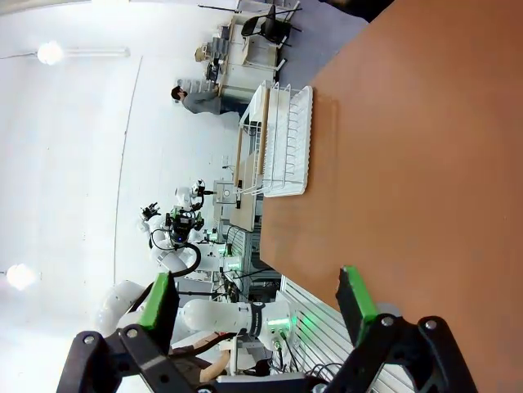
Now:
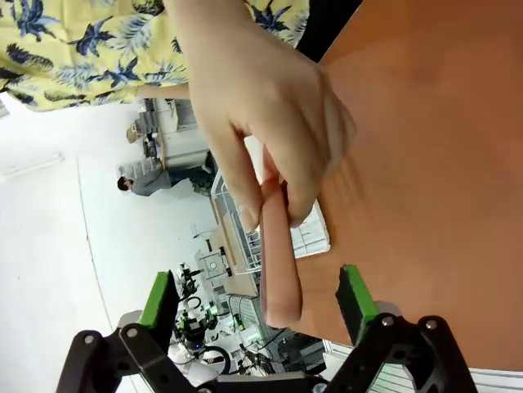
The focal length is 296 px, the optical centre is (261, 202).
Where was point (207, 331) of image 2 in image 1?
[193, 230]
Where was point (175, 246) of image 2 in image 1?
[203, 168]
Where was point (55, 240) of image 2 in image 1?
[95, 125]
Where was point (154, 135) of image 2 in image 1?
[220, 61]
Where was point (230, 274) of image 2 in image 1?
[238, 206]
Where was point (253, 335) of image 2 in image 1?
[235, 264]
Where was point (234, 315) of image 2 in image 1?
[227, 244]
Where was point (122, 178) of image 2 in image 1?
[178, 87]
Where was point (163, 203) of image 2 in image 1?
[207, 125]
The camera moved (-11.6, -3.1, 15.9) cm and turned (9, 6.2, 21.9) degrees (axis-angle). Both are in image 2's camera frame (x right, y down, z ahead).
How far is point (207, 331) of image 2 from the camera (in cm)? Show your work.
Match in image 1: (193, 230)
Lens distortion: too large to triangulate
Depth ≈ 92.5 cm
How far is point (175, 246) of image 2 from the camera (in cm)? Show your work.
Match in image 1: (203, 168)
Lens distortion: small
With the camera's turn undone = (203, 168) rotated by (-9, -6.2, -21.9) degrees = (170, 244)
Parallax in x = 170 - 175 = -5 px, too small to triangulate
Depth ≈ 553.5 cm
